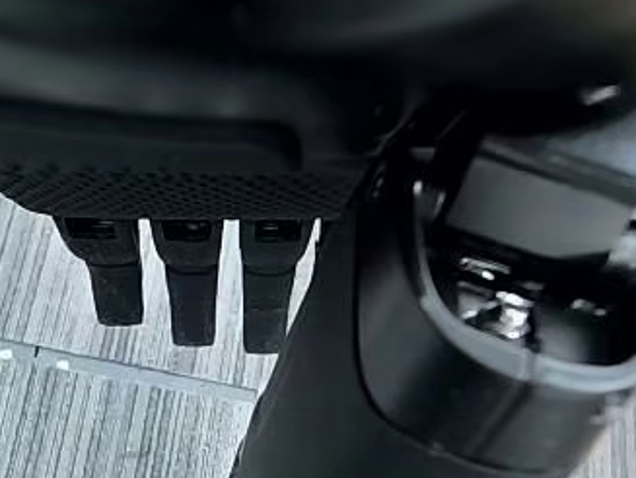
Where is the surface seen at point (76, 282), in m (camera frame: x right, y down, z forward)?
(-0.223, 0.039, 0.523)

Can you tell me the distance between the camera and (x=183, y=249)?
0.124 metres

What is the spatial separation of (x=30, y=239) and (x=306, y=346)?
528 mm

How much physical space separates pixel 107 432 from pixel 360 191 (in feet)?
1.622

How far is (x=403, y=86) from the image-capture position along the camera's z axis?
0.184 feet

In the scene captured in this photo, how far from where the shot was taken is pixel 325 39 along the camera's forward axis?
0.052 meters

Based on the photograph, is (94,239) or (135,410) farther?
(135,410)

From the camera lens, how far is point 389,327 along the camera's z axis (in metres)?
0.056

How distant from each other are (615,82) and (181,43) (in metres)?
0.038

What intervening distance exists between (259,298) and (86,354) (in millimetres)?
421

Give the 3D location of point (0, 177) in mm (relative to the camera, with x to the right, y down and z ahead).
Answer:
(-42, -8, 76)

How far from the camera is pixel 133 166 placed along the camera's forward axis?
2.68 inches

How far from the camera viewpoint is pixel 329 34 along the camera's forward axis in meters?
0.052

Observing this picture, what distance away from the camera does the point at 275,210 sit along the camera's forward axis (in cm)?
8.4

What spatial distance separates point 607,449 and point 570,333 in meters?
0.632

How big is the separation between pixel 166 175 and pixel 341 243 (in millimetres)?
26

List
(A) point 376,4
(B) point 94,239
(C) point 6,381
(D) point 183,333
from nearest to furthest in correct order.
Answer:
(A) point 376,4, (B) point 94,239, (D) point 183,333, (C) point 6,381

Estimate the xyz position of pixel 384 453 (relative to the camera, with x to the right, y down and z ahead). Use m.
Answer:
(0.007, 0.022, 0.060)

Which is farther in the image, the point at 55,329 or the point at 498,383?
the point at 55,329

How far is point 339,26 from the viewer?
0.169 feet

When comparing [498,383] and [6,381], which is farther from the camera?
[6,381]

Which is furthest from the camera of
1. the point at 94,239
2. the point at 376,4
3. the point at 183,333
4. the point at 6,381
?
the point at 6,381

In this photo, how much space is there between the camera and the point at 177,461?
499 mm
